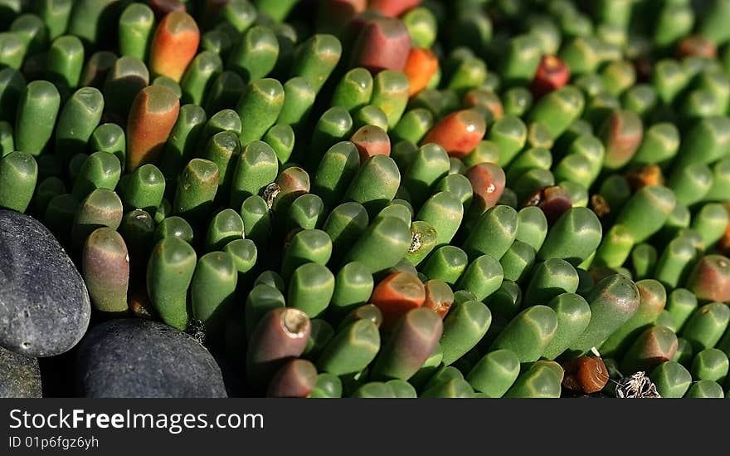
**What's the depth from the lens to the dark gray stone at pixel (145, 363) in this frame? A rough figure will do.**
0.27 m

